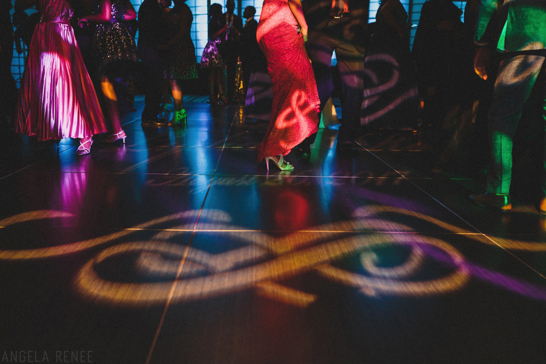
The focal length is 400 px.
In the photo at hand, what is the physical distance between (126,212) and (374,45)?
3.15 meters

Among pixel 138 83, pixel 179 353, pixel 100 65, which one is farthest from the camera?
pixel 138 83

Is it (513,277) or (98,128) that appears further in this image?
(98,128)

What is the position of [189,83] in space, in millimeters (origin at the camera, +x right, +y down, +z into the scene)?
(-2083, -2471, 10086)

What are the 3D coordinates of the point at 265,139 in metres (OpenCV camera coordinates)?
(-0.05, -0.27, 2.49)

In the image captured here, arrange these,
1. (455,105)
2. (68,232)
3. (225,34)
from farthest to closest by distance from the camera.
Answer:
(225,34) → (455,105) → (68,232)

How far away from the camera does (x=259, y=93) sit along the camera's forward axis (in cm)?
500

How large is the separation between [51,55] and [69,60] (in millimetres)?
123

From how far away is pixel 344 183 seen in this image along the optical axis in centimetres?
222

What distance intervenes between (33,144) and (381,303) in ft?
10.1

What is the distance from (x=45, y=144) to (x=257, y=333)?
261 centimetres

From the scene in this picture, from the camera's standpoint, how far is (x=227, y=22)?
647 cm

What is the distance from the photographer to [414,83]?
158 inches

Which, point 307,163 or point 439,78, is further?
point 439,78

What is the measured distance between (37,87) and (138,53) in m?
1.63

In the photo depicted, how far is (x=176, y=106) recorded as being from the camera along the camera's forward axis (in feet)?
14.6

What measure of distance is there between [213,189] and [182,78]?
265 cm

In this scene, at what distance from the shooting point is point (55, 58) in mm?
2695

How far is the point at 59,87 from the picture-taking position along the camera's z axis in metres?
2.72

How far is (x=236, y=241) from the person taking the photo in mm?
1427

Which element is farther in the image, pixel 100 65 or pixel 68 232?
pixel 100 65

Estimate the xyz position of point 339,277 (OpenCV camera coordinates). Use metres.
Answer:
(0.20, 0.28, 1.19)

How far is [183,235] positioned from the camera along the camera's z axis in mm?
1463
